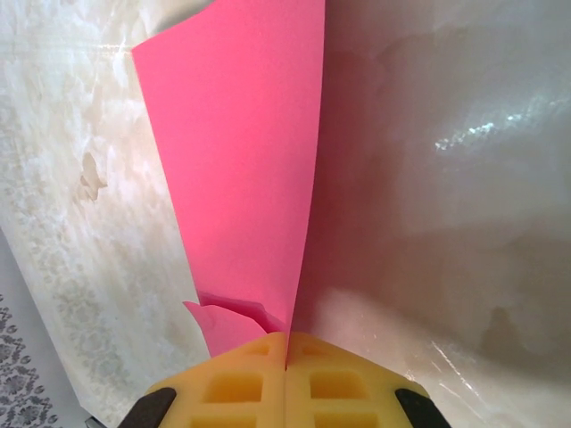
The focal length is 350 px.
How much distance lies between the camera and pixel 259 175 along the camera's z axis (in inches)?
4.51

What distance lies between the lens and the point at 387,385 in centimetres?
6.4

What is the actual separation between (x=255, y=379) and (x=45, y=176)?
31.2 centimetres

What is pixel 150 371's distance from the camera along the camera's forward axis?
0.888ft

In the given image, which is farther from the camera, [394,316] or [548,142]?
[394,316]

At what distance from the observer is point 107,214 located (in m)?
0.226

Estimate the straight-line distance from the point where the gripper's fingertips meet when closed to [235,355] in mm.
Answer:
21

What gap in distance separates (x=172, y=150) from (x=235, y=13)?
6.3 centimetres

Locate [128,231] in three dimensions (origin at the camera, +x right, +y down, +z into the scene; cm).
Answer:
(-9.5, 0.8, 21.1)

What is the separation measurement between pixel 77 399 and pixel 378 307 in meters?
0.738

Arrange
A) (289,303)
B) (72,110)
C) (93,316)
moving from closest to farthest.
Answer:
(289,303)
(72,110)
(93,316)

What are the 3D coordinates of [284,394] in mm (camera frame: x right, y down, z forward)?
(0, 31, 61)

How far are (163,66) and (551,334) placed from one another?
14.3cm

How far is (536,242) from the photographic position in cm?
7.0

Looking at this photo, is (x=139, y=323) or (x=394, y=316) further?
(x=139, y=323)

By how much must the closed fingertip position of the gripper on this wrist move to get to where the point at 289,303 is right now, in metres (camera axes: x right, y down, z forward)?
(0.001, -0.004, 0.033)

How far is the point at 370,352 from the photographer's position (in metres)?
0.109

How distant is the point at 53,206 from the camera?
1.020 feet

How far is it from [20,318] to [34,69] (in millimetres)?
550

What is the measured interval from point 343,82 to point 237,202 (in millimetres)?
58

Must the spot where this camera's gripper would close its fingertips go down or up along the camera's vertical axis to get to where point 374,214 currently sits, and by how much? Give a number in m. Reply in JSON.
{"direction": "up", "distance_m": 0.036}

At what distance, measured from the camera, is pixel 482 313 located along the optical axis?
0.267 feet

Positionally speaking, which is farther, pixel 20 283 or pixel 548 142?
pixel 20 283

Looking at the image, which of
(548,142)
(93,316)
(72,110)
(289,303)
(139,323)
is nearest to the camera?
(548,142)

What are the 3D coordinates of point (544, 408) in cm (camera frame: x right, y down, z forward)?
(5.8, 4.3, 7.9)

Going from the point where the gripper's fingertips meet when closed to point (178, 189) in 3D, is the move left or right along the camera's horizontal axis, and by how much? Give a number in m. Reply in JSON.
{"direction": "left", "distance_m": 0.047}

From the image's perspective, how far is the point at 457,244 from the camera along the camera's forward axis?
0.264 ft
